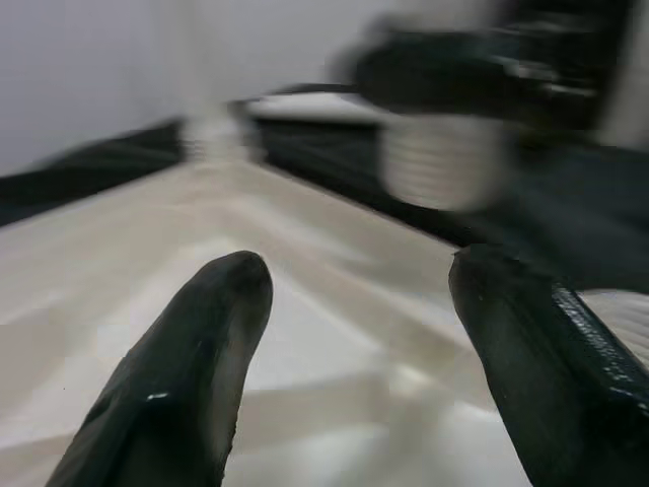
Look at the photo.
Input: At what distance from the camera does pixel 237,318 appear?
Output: around 7.7 cm
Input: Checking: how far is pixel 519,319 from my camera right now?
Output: around 7.0 cm
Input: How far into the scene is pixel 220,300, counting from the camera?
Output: around 7.3 cm
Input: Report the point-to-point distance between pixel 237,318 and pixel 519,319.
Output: around 5.0 cm
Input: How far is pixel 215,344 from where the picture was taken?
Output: around 6.5 cm
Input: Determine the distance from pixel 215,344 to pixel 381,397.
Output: around 15.4 cm
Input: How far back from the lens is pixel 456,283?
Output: around 10.1 cm
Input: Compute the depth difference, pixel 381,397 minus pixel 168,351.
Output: around 13.9 cm
